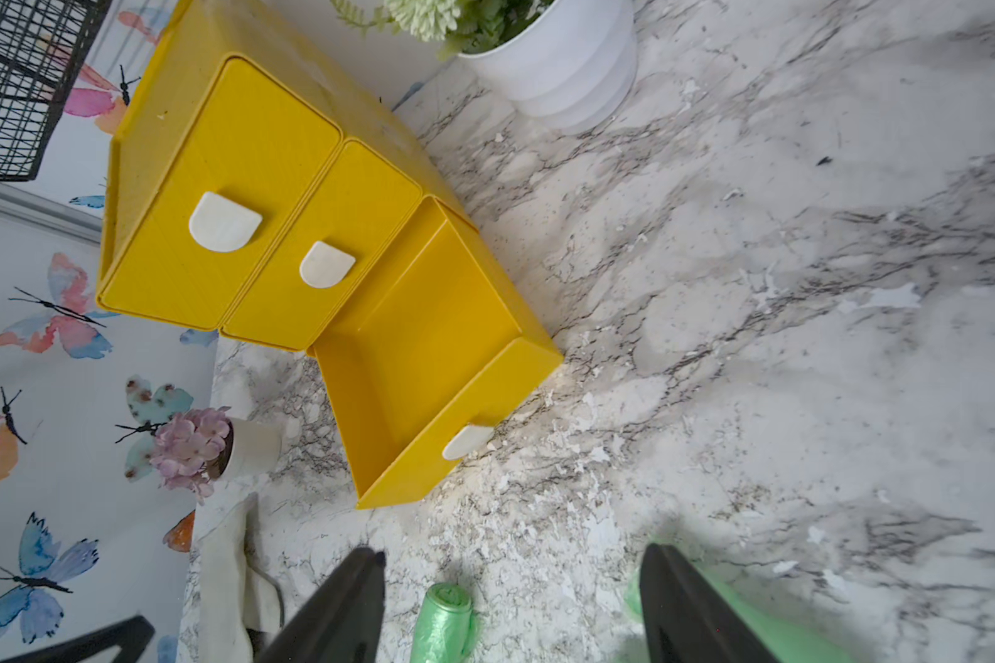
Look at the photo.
1. With depth held fixed, what translation aligns the gripper with the green roll at x=445, y=615?
Options: left by 41 millimeters; up by 212 millimeters | right by 41 millimeters; up by 212 millimeters | left by 41 millimeters; down by 212 millimeters | right by 41 millimeters; down by 212 millimeters
left by 41 millimeters; down by 212 millimeters
2. how far forward along the approach axis is the green roll at x=445, y=615 relative to the finger tips
Options: 385 millimeters | 216 millimeters | 69 millimeters | 122 millimeters
122 millimeters
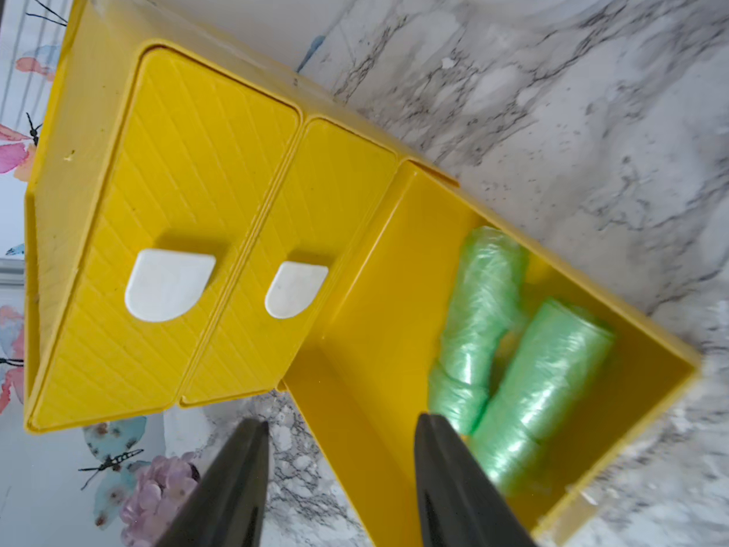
3. how far forward along the approach axis is the green roll at x=563, y=350 relative to the finger tips
Options: 85 millimeters | 123 millimeters | 58 millimeters
85 millimeters
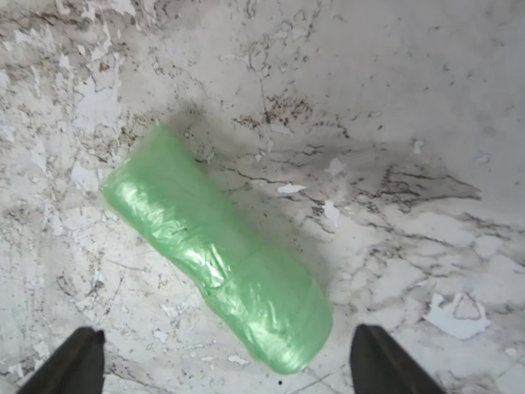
4. how far forward along the approach axis is the green roll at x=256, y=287 relative to the finger tips
Options: 27 millimeters | 65 millimeters | 42 millimeters
42 millimeters
